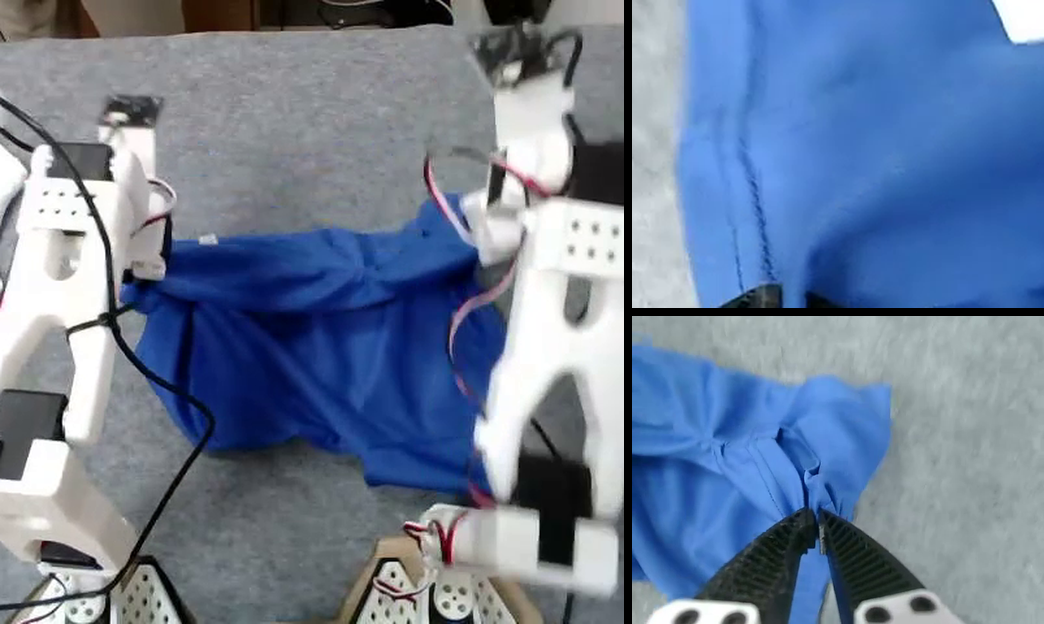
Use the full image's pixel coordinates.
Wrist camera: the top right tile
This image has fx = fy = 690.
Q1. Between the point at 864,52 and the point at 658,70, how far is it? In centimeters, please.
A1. About 5.5 cm, straight-line.

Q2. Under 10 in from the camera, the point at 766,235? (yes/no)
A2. yes

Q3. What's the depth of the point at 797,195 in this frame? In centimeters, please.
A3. Estimated at 16.3 cm.

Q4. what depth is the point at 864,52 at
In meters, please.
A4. Roughly 0.164 m.

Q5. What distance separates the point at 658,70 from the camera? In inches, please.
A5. Approximately 7.1 in.

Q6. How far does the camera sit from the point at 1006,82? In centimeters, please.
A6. I'd say 15.9 cm.

